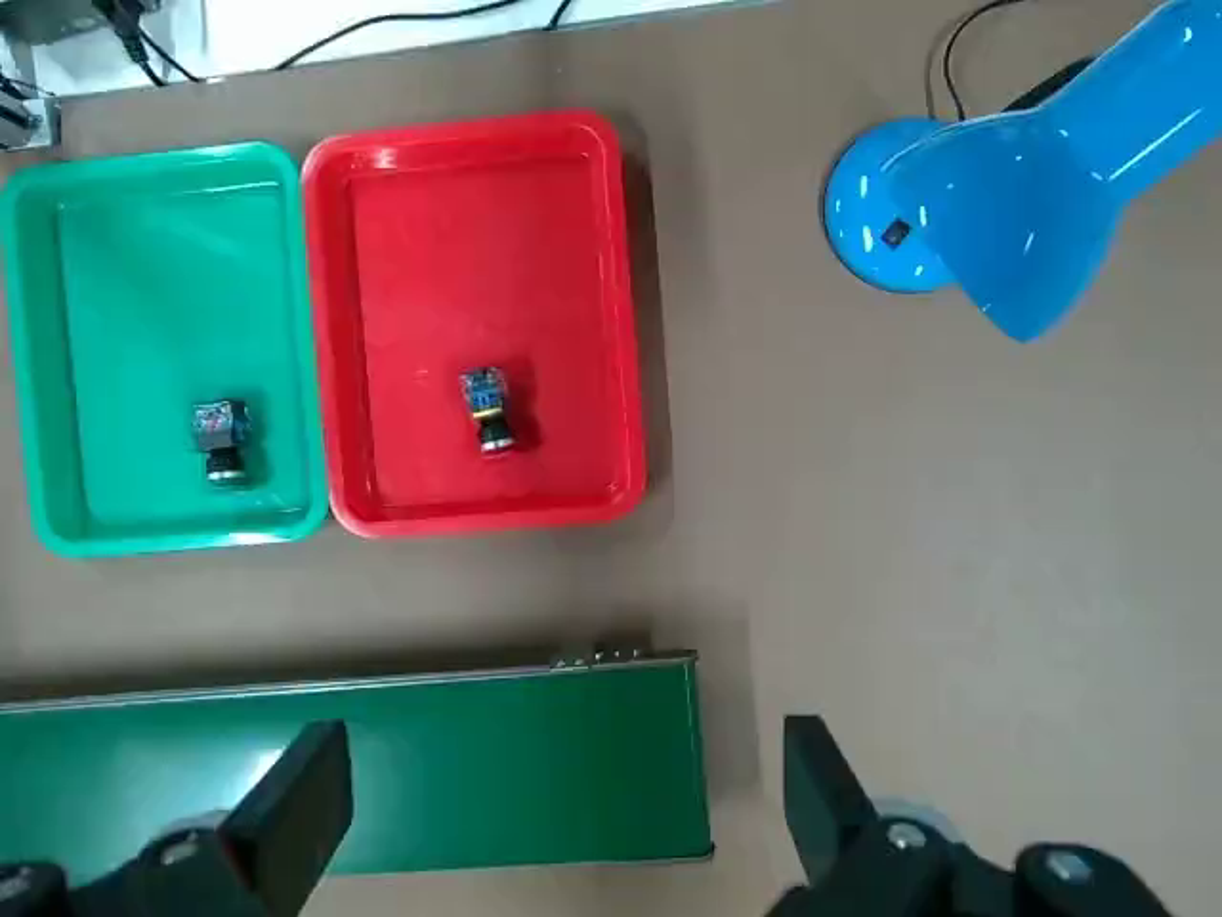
The red tray at [468, 243] stays put; if you carried the green tray at [155, 268] there, would you move it right or left across the image?
right

Based on the image, is the red tray at [468, 243] less than 600mm across? (Y/N)
Y

